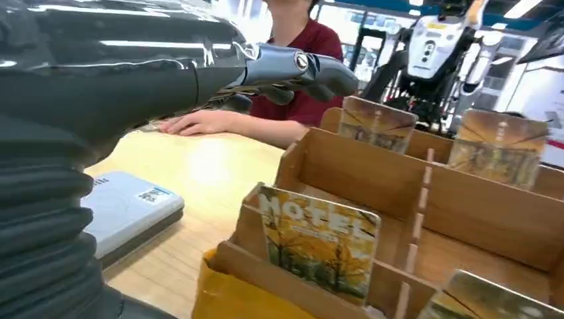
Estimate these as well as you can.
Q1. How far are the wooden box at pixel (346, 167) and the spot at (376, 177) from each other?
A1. Around 25 mm, point to point.

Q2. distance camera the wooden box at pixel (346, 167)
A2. 236 mm.

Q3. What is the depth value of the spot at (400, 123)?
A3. That's 207 mm.

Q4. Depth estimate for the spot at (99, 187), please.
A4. The depth is 245 mm.

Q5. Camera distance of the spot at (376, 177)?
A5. 228 mm from the camera.

